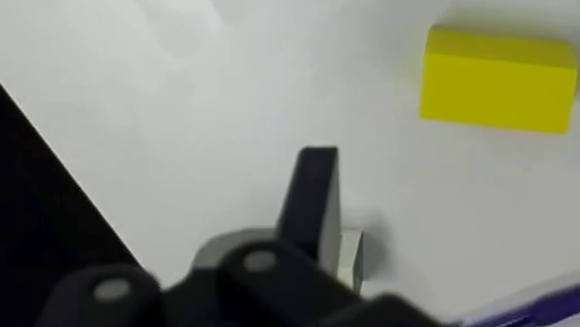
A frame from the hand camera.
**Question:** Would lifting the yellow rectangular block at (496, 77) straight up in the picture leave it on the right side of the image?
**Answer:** Yes.

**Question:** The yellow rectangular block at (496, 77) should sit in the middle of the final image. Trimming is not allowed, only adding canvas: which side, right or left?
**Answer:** Right.

